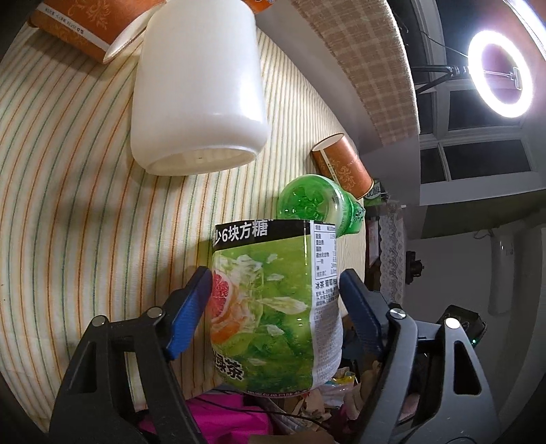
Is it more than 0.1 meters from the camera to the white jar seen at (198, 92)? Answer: No
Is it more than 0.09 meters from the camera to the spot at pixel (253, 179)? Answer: Yes
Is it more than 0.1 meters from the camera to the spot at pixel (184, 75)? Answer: No
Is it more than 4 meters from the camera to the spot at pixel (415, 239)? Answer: No
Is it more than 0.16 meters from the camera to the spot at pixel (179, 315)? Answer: No
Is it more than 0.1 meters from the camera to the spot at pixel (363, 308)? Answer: No
